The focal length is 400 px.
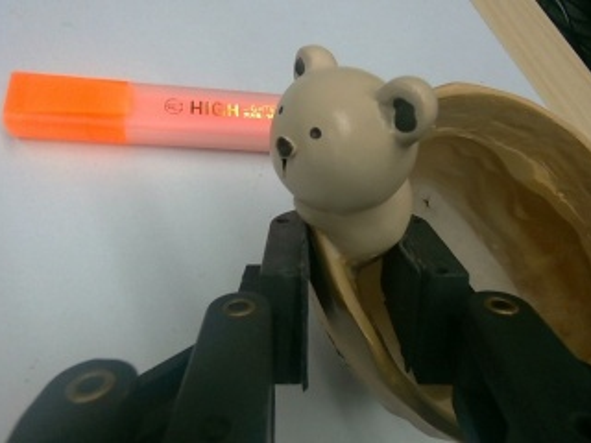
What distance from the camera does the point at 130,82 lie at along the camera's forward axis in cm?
15.7

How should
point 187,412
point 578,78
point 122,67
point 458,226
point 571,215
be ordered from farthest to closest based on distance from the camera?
point 578,78, point 122,67, point 458,226, point 571,215, point 187,412

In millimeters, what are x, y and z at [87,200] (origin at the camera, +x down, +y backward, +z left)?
(-8, -149, 76)

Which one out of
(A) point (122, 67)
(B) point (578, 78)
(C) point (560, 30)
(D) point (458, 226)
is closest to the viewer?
(D) point (458, 226)

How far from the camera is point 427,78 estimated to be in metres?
0.215

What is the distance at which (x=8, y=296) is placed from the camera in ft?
0.433

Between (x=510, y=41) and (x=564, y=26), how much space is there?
1.465 m

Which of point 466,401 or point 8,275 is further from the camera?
point 8,275

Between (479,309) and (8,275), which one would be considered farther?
(8,275)

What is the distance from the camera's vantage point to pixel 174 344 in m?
0.138

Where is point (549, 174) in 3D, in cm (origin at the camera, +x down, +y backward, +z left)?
(-1.4, -11.3, -7.4)

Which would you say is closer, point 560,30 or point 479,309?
point 479,309

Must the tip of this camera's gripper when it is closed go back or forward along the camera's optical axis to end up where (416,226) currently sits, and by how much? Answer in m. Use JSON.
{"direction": "back", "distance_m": 0.018}

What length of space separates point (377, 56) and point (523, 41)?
14.0 cm

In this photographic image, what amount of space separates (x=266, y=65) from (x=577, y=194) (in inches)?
5.55

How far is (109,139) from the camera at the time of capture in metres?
0.154

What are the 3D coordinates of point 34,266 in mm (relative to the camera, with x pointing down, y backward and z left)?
(15, -137, 87)

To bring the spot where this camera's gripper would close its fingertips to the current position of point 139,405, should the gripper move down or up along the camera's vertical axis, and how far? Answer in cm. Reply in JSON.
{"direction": "down", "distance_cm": 2.2}

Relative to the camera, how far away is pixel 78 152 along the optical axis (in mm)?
155

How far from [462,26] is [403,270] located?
217mm

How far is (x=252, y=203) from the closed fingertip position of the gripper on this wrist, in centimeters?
6.1

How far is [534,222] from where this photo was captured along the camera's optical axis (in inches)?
5.04

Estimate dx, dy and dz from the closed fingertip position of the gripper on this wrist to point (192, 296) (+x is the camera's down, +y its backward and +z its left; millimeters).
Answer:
(20, -33, 49)

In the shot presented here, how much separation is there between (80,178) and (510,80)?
232 millimetres

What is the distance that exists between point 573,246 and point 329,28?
15.8 cm

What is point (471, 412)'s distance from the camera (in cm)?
6.7

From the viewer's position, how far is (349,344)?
0.090m
